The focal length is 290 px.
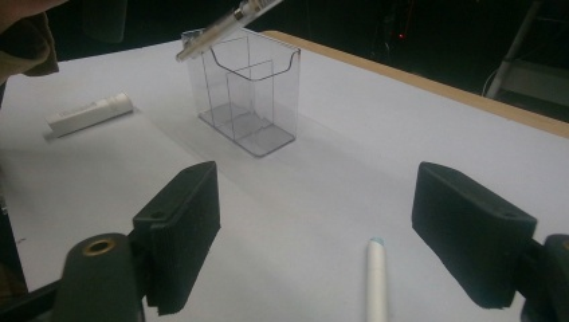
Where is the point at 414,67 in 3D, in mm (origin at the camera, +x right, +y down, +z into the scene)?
(862, -619, 1933)

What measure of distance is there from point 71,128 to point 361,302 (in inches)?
14.03

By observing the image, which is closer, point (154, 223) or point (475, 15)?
point (154, 223)

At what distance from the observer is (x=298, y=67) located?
11.01 inches

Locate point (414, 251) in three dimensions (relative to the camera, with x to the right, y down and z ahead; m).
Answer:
(0.098, 0.069, 0.220)

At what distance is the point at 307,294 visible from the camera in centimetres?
19.3

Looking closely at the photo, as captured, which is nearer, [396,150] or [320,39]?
[396,150]

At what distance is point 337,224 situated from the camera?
0.788ft

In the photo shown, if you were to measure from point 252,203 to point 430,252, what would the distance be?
147mm

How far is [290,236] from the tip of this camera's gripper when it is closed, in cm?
12.9

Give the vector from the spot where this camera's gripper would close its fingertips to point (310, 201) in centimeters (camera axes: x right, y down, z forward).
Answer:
(1.4, 3.0, 14.8)

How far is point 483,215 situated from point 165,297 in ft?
0.244

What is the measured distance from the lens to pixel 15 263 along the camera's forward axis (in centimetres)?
21.2

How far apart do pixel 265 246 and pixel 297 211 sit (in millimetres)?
44

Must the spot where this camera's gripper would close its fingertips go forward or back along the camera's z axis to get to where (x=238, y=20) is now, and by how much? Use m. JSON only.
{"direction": "forward", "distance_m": 0.059}

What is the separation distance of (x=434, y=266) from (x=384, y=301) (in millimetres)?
56

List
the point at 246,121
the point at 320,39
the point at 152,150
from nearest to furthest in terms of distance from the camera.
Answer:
the point at 246,121 < the point at 152,150 < the point at 320,39

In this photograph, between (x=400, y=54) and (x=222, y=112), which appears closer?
(x=222, y=112)

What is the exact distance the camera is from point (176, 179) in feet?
0.272

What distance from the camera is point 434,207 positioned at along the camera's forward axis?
8.0 cm

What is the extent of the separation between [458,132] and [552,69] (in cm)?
147.1

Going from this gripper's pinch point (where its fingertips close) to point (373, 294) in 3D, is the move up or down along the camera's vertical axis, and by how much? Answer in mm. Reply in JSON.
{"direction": "down", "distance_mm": 78}

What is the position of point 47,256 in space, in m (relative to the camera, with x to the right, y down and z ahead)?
(-0.172, 0.070, 0.210)

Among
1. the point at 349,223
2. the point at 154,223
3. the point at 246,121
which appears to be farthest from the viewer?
the point at 246,121

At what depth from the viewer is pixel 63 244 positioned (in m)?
0.218

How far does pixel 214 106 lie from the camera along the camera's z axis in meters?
0.325

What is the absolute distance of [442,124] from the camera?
1.217 ft
